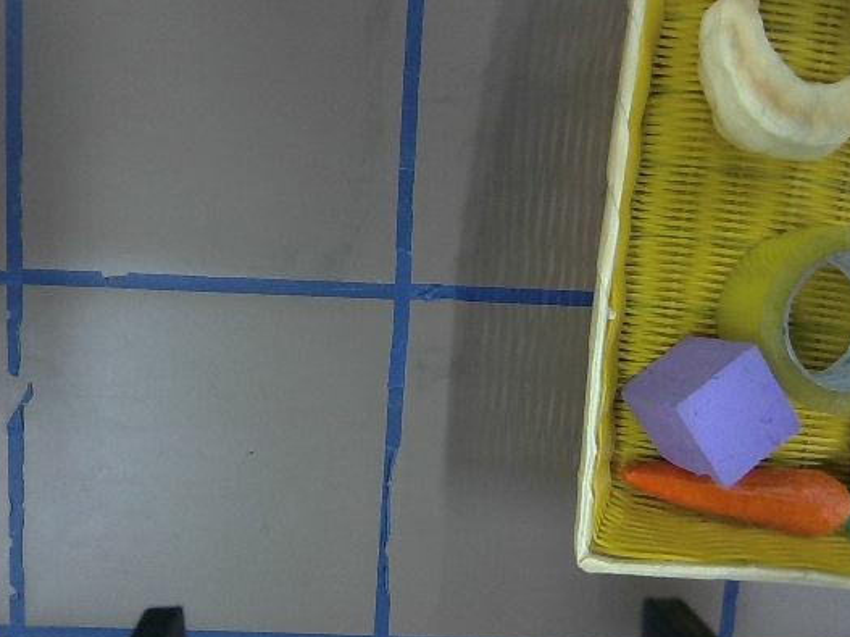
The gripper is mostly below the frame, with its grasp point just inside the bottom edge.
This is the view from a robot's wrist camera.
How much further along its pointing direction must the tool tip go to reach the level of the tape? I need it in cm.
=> 29
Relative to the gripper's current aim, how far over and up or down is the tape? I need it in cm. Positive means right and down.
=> +23, -7
